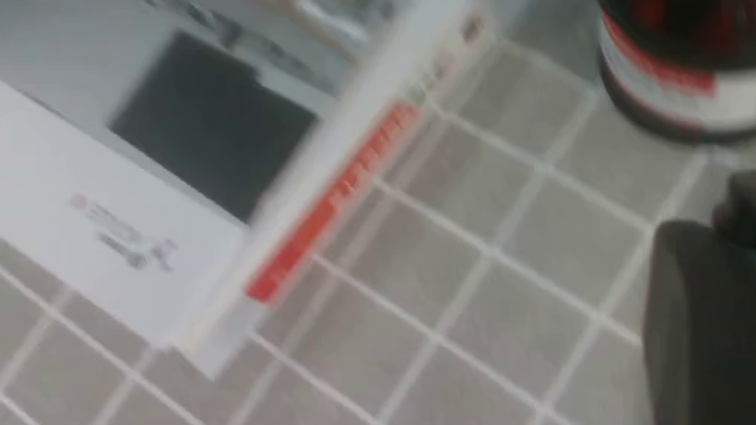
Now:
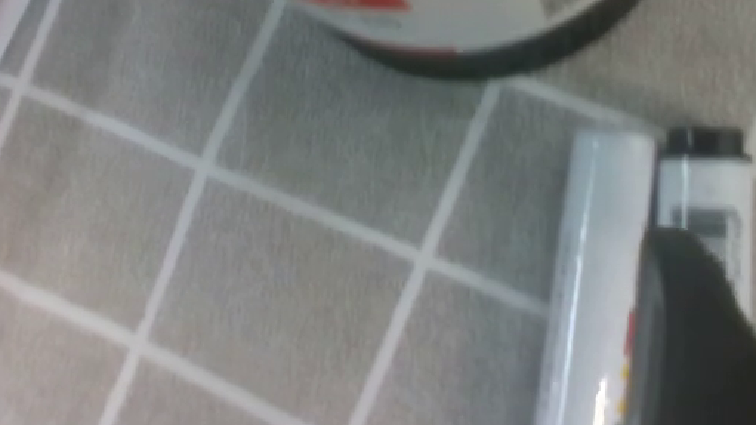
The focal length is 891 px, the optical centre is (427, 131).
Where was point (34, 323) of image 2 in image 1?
[438, 234]
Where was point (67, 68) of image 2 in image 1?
[477, 111]
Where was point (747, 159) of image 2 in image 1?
out of view
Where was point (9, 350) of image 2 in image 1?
[422, 246]
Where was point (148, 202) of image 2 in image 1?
[511, 183]
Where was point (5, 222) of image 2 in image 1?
[430, 182]
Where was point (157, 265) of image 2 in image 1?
[511, 215]
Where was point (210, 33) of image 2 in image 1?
[557, 105]
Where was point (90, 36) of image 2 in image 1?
[492, 97]
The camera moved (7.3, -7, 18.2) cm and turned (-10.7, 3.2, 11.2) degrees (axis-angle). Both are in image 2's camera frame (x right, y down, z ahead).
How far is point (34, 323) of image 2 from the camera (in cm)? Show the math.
Same point in image 1: (438, 234)
Lens distortion: small
Without the rotation = (438, 234) rotated by (10.7, -3.2, -11.2) degrees = (392, 69)
Disparity in x = 392 - 34 = 358 px
Pixels from centre = 392 - 427 = -35 px
Depth = (focal length * move right - pixels from centre * move ahead) / disparity = (891 * 7.3 - (-35) * 18.2) / 358 = (6504.3 - (-637)) / 358 = 7141.3 / 358 = 19.9 cm
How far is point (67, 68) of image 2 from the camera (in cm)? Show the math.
Same point in image 1: (477, 111)
Lens distortion: small
Without the rotation = (477, 111) rotated by (10.7, -3.2, -11.2) degrees = (406, -62)
Disparity in x = 406 - 67 = 339 px
Pixels from centre = 406 - 427 = -21 px
Depth = (focal length * move right - pixels from centre * move ahead) / disparity = (891 * 7.3 - (-21) * 18.2) / 339 = (6504.3 - (-382.2)) / 339 = 6886.5 / 339 = 20.3 cm
